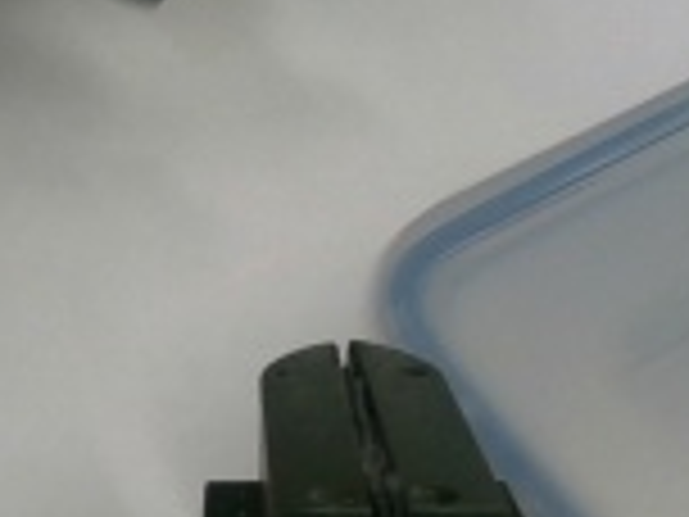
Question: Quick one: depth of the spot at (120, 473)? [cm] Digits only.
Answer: 18.3

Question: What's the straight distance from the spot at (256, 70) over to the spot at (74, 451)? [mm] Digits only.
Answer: 114

